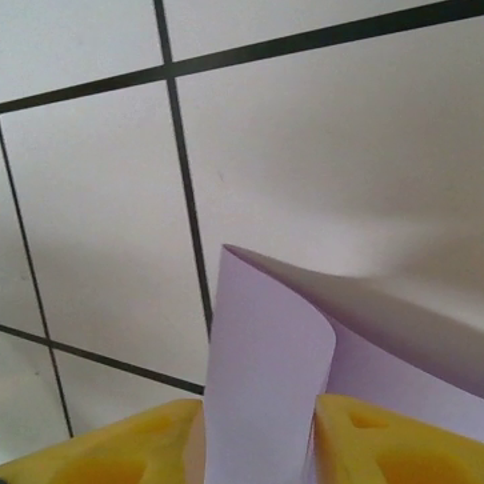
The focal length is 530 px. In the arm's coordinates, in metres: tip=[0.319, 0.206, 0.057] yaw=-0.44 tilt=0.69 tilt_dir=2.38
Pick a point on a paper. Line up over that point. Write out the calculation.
Paper: at (298, 334)
Spot straight below the gripper: (368, 334)
Offset right in the image ≈ -0.019 m
Offset up in the image ≈ -0.004 m
Image right, in the arm's axes = (cos(yaw), sin(yaw)) = (cos(-0.44), sin(-0.44)) = (0.905, -0.426)
Image up, in the arm's axes = (-sin(yaw), cos(yaw)) = (0.426, 0.905)
Move = offset right × image right + offset up × image up = -0.019 × (0.905, -0.426) + (-0.004) × (0.426, 0.905) = (-0.019, 0.004) m
New position = tip + move = (0.319, 0.206) + (-0.019, 0.004) = (0.300, 0.210) m
Length of the move = √((-0.019)² + 0.004²) = 0.019 m
Lined up to begin with (within 0.02 m)? 0.019 < 0.02, so yes
